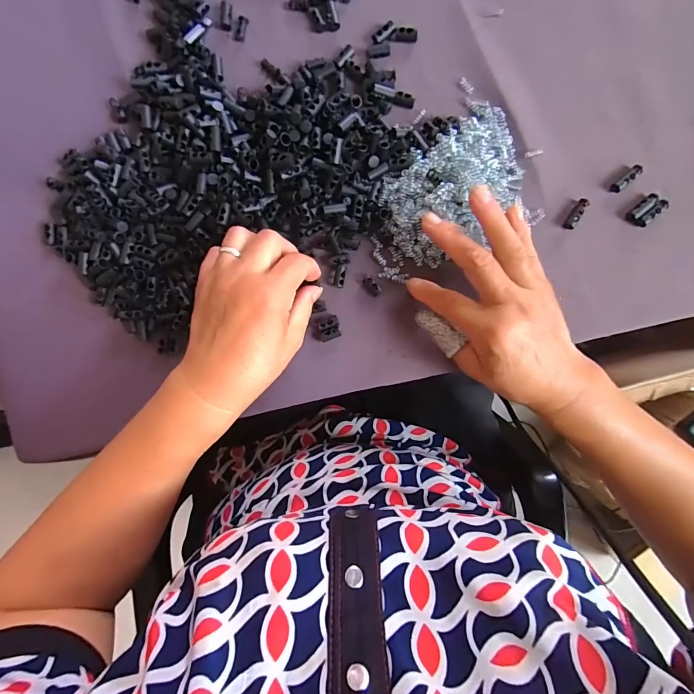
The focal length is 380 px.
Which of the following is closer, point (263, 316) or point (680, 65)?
point (263, 316)

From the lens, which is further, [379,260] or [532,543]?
[379,260]

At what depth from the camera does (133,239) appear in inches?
12.41

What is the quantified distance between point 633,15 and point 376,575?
455mm

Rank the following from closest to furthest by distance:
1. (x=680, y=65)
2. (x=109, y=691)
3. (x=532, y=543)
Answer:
(x=109, y=691)
(x=532, y=543)
(x=680, y=65)

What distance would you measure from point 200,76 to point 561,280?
1.123 feet

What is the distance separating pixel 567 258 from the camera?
0.314 m

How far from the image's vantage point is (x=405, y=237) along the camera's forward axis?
311 millimetres

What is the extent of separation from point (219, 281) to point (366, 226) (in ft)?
0.422

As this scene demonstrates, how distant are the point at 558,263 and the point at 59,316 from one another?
439 millimetres

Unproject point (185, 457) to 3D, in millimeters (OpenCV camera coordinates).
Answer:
(-114, 78, 267)

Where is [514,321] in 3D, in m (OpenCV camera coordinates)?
(0.113, -0.018, 0.255)

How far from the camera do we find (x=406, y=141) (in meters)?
0.306

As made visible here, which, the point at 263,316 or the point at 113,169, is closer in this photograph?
the point at 263,316

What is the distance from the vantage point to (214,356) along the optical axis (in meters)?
0.256

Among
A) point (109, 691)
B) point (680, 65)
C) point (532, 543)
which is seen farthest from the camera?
point (680, 65)

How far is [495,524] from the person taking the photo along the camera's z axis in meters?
0.239

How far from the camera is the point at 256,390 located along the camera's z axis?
270 millimetres

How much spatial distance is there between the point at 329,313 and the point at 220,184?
0.133m

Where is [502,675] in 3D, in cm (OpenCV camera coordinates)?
(7.3, 15.4, 17.7)

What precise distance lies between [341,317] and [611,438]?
223mm

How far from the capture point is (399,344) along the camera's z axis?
0.329 m

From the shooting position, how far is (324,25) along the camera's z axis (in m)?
0.310
